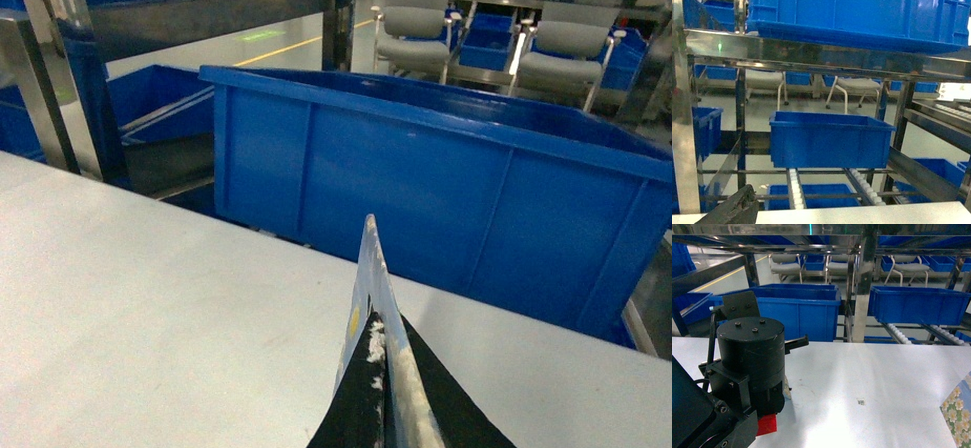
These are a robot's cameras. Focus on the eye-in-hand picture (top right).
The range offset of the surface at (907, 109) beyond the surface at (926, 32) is 75.6 cm.
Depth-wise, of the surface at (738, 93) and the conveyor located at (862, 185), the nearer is the conveyor located at (862, 185).
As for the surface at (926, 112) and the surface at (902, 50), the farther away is the surface at (926, 112).
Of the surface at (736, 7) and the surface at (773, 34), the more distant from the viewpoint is the surface at (736, 7).
